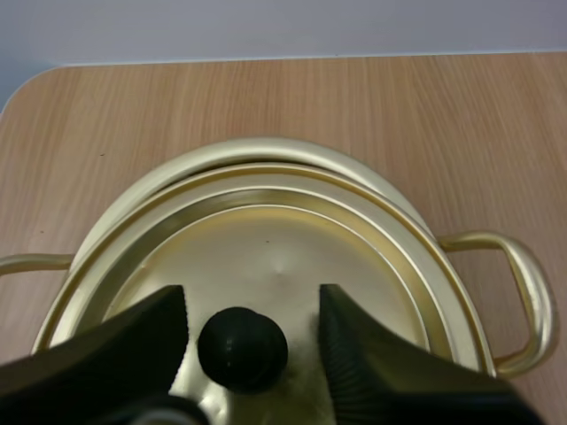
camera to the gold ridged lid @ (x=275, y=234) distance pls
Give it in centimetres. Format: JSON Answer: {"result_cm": 13.7}
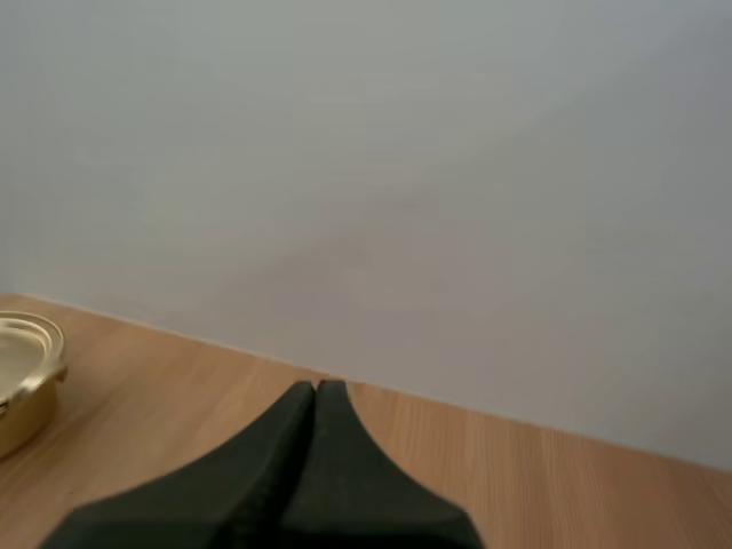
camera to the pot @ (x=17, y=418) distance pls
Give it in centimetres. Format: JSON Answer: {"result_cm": 37.8}
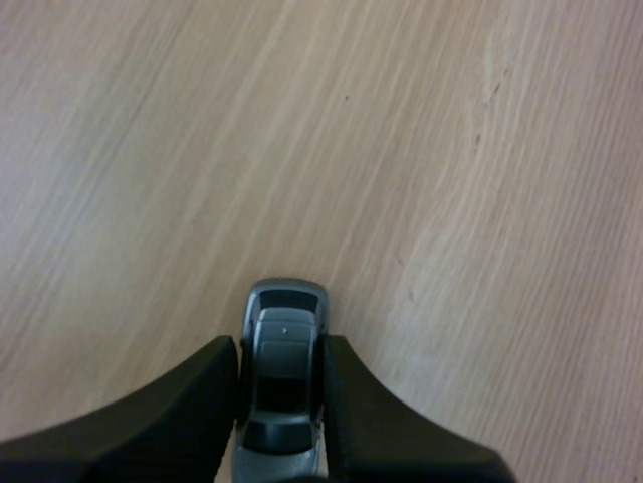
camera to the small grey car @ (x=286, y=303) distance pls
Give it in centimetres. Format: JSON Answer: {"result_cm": 10.7}
